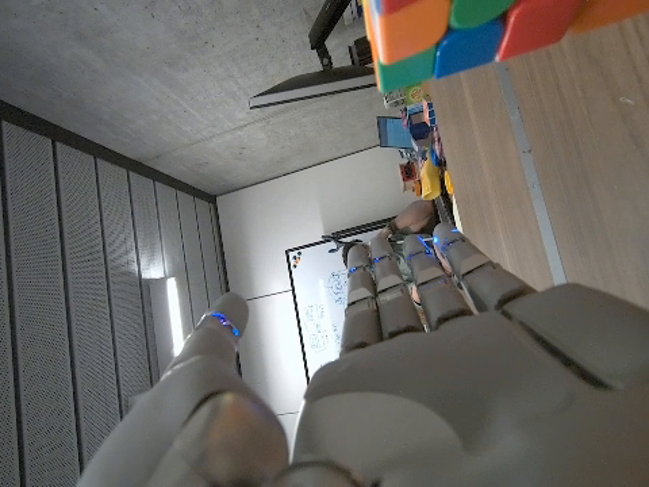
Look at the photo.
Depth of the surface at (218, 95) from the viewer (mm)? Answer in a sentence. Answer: The depth of the surface at (218, 95) is 1542mm.
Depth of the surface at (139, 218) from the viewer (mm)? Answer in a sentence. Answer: The depth of the surface at (139, 218) is 1870mm.
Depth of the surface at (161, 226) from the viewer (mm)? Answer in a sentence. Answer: The depth of the surface at (161, 226) is 2038mm.
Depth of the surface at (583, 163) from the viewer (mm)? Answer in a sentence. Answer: The depth of the surface at (583, 163) is 174mm.
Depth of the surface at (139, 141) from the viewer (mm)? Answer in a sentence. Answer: The depth of the surface at (139, 141) is 1764mm.
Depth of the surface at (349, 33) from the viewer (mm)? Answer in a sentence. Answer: The depth of the surface at (349, 33) is 1307mm.
